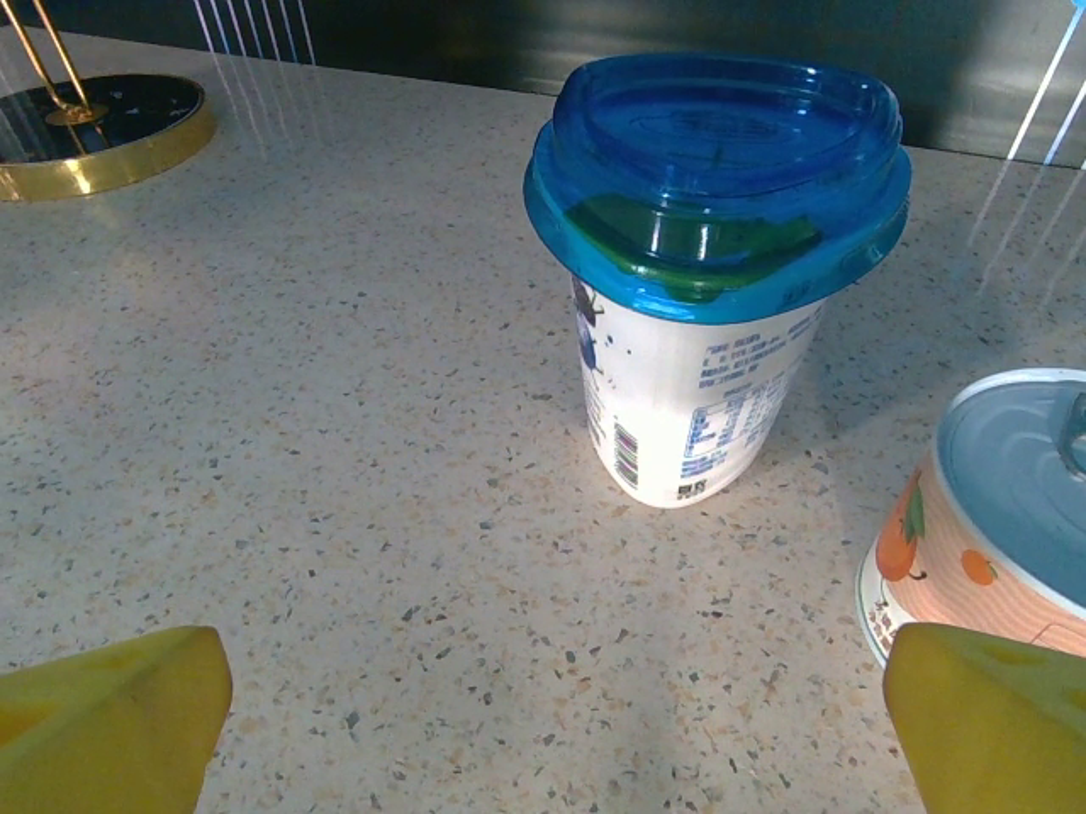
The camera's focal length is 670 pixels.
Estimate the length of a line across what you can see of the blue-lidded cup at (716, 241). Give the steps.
True span ~ 12.5 cm
Endpoints: (716, 56), (716, 492)
Apparent span = 492 - 56 = 436 px
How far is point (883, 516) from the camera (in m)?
0.21
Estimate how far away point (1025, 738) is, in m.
0.07
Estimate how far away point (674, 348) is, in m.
0.15
